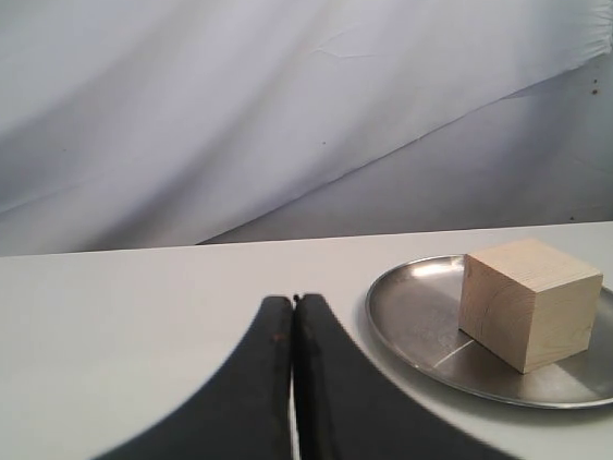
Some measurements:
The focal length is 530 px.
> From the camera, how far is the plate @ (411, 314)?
About 0.429 m.
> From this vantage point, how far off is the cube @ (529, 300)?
0.342 m.
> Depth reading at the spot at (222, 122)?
Close to 0.664 m.
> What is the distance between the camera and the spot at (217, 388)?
About 0.078 m from the camera.
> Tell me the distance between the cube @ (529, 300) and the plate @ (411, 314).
Roughly 0.106 m in a straight line.
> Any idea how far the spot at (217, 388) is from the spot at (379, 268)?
0.442 m or so.
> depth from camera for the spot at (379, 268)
About 0.512 m from the camera.
